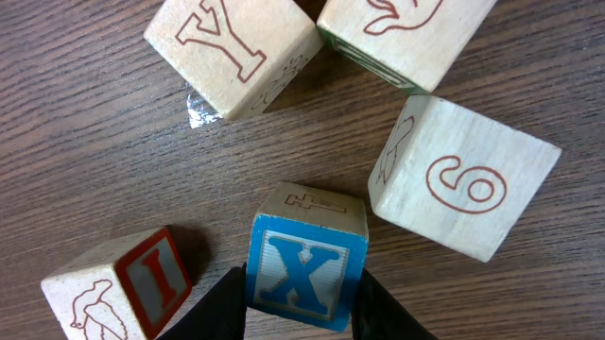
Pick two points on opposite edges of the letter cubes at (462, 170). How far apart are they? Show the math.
Real size: about 3.0 cm
Opposite edges: (433, 239), (485, 117)
Size in pixels = sqrt((485 - 433)^2 + (239 - 117)^2) = 133 px
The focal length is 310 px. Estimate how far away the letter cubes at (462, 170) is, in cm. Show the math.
Depth = focal length * real size / size in pixels = 310 * 3.0 / 133 = 7.0 cm
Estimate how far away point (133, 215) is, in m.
0.122
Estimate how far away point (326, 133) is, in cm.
10.1
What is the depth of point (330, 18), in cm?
6.5
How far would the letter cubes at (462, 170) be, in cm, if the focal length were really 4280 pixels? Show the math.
Depth = focal length * real size / size in pixels = 4280 * 3.0 / 133 = 96.5 cm
